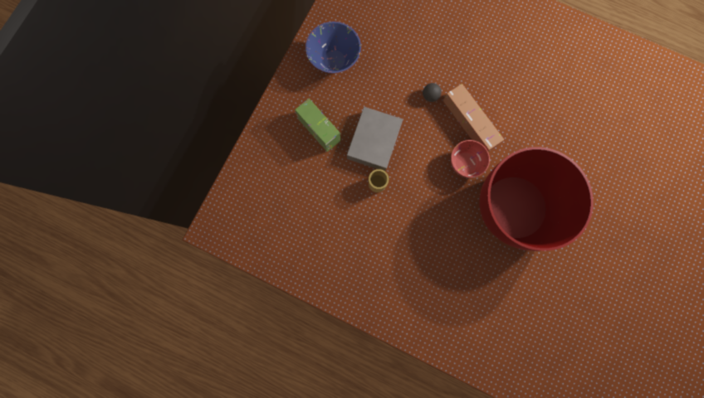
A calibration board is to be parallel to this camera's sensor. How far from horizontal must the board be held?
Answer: approximately 9°
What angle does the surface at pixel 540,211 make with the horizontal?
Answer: approximately 0°
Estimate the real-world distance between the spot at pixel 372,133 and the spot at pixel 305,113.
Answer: approximately 155 mm
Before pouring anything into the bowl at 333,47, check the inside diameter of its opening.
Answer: approximately 117 mm
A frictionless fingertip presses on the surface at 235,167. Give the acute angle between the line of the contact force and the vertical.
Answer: approximately 0°
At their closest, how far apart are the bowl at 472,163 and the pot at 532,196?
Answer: approximately 13 mm
